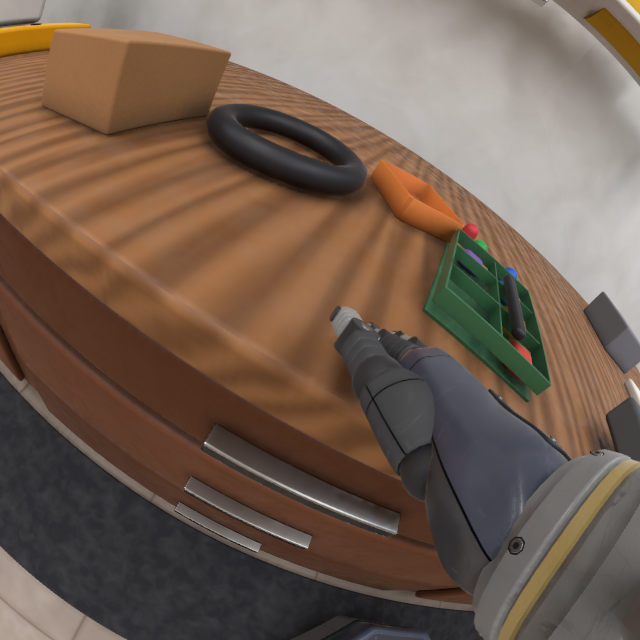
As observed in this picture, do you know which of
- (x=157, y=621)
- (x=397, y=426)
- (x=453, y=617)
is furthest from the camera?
(x=453, y=617)

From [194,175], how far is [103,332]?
0.190 m

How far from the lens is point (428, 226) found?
48.6 cm

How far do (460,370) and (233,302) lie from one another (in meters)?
0.152

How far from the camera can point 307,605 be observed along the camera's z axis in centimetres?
74.9

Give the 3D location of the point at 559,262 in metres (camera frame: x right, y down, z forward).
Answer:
(1.552, -0.373, 1.656)

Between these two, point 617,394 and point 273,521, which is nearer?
point 273,521

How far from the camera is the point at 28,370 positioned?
54.8 cm

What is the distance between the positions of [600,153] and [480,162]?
800 mm

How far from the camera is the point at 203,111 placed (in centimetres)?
42.1

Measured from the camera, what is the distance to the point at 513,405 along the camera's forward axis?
0.291 m

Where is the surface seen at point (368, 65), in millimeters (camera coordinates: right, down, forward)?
(266, -1395, 1361)

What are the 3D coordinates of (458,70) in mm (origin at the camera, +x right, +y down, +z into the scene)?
(737, -1329, 1235)

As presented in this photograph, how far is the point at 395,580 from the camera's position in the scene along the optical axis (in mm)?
633

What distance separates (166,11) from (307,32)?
111.1cm

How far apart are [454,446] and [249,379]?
157 millimetres

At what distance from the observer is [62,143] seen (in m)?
0.234

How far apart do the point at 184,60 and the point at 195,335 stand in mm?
375

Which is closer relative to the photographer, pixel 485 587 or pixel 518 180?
pixel 485 587

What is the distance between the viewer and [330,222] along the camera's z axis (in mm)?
356

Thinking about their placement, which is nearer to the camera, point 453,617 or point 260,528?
point 260,528

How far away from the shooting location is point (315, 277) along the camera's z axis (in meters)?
0.271

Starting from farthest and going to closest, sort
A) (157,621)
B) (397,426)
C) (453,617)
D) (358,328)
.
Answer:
1. (453,617)
2. (157,621)
3. (358,328)
4. (397,426)
